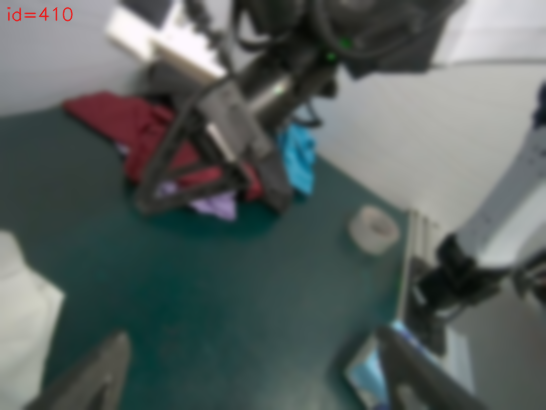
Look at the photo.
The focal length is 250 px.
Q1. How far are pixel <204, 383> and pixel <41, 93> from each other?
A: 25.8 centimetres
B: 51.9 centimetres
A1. B

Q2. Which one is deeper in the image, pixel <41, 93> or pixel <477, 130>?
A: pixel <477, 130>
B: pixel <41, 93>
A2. A

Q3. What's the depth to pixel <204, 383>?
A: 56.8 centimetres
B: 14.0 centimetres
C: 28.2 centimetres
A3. C

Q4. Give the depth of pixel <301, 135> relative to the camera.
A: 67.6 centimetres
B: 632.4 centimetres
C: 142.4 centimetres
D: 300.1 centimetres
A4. A

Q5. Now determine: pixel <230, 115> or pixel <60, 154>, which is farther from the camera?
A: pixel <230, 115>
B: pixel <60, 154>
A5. B

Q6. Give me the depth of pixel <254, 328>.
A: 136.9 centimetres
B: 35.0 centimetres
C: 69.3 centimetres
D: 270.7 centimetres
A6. B

